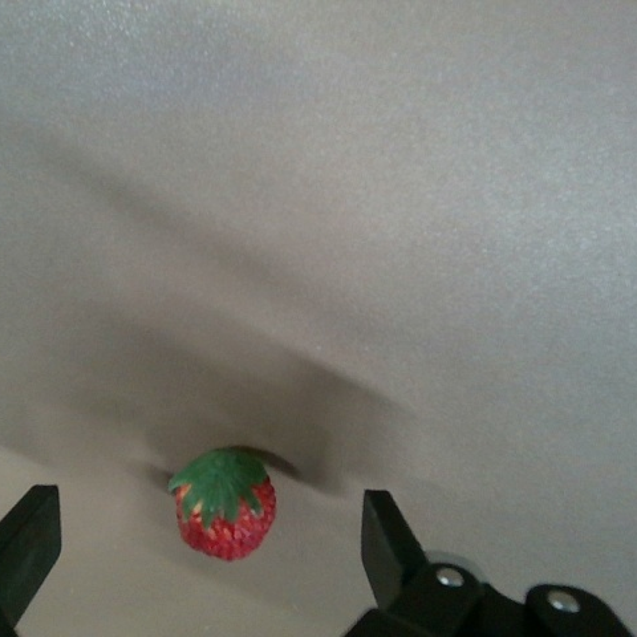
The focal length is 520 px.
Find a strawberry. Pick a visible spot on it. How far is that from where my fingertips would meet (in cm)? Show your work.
Where the fingertips would meet: at (212, 518), depth ≈ 16.4 cm
Strawberry: at (223, 491), depth ≈ 15.2 cm
Forward = object depth - fingertip depth = 15.2 - 16.4 = -1.2 cm
Right of the fingertips ≈ 0.4 cm
Down from the fingertips ≈ -1.3 cm
Distance = √(forward² + right² + down²) = √((-1.2)² + 0.4² + (-1.3)²) = 1.8 cm
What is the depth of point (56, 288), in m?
0.156
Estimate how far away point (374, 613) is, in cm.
8.6
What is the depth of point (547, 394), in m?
0.146
